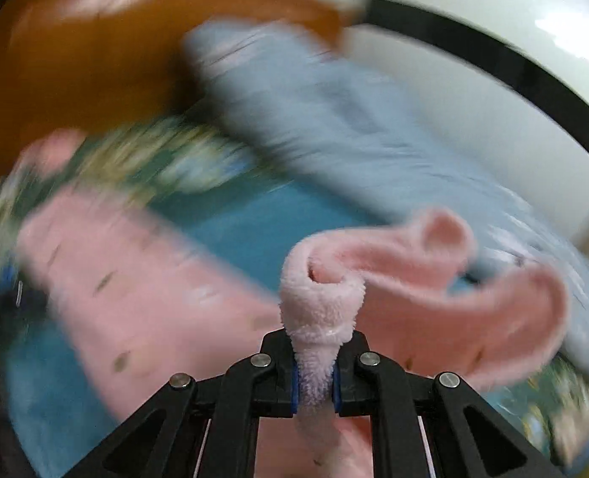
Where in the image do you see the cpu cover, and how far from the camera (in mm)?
I don't see any cpu cover in this image.
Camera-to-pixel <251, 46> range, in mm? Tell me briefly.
The depth is 578 mm.
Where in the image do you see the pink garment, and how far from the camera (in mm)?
<323, 303>, 80 mm
